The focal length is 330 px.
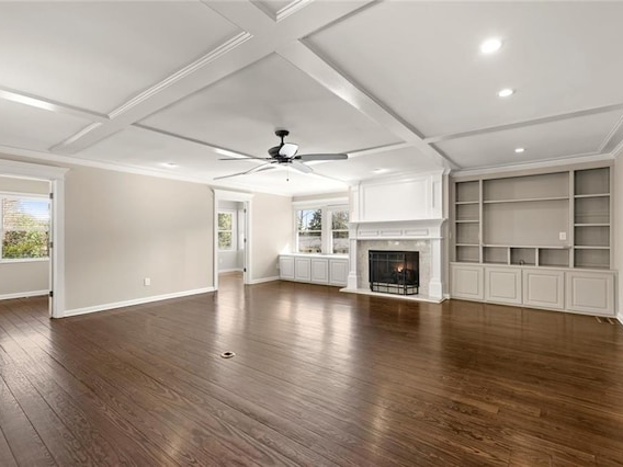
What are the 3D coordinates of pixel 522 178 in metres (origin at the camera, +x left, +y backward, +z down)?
(-3.81, -6.10, -1.00)

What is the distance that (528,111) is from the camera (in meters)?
3.41

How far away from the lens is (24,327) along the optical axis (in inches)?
176

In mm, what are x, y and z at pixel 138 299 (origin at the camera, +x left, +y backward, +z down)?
(3180, -5996, 1220)

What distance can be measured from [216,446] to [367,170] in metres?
5.26

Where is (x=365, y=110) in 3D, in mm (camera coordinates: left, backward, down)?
(-526, -3252, -1206)

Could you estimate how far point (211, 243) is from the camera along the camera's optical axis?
7.27m

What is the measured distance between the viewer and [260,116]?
11.3ft

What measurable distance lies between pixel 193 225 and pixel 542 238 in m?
6.61

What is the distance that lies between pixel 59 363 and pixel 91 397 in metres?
1.02

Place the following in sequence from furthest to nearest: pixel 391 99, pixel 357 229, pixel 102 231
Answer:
pixel 357 229 → pixel 102 231 → pixel 391 99

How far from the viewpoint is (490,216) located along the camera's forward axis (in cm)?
641

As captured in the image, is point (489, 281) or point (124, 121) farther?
point (489, 281)

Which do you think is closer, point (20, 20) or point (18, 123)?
point (20, 20)

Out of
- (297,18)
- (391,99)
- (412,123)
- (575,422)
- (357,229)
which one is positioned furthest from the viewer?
(357,229)

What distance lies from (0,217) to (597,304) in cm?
1075

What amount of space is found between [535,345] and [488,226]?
3063 mm

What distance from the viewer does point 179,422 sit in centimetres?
220

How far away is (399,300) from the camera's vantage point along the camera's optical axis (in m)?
6.35

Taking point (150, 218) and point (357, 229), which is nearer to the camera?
point (150, 218)

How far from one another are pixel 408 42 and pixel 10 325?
6030 millimetres

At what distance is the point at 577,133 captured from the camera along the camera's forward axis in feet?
13.7

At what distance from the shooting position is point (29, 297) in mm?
6592
